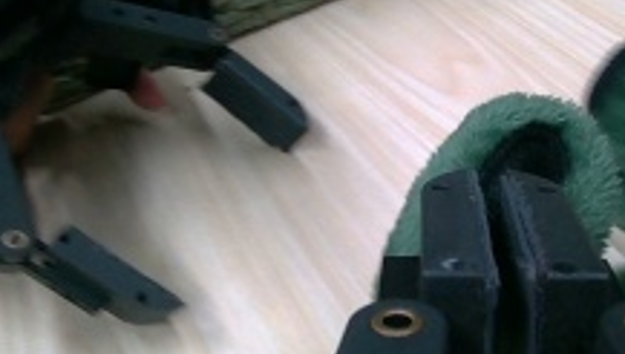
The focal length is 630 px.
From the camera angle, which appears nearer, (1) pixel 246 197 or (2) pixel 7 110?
(2) pixel 7 110

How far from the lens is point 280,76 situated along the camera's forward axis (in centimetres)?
29.1

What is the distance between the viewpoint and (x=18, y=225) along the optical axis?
186 mm

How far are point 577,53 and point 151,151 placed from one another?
7.32 inches

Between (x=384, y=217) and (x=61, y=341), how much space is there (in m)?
0.11

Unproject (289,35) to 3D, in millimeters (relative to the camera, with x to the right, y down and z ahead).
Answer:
(-10, -69, 311)

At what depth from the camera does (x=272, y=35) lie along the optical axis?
1.031ft

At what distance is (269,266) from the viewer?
219 mm

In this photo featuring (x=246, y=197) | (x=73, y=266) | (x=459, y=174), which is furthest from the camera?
(x=246, y=197)

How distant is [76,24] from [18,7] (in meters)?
0.02

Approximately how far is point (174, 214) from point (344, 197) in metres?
0.06

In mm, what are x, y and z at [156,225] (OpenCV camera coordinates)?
(-55, 18, 244)

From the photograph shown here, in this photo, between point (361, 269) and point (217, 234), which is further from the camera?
point (217, 234)

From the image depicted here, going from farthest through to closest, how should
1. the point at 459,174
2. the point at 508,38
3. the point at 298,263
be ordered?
the point at 508,38, the point at 298,263, the point at 459,174

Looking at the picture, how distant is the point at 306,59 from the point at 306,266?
0.12m

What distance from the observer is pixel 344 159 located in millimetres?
246

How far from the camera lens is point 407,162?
236mm

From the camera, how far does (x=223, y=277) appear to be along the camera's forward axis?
220 mm

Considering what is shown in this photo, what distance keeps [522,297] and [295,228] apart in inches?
6.14

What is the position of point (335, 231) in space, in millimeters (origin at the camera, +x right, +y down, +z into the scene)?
(9, 19, 222)

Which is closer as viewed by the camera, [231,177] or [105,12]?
[105,12]

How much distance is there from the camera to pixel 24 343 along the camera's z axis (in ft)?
0.72

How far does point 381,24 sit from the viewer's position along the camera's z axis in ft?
0.99
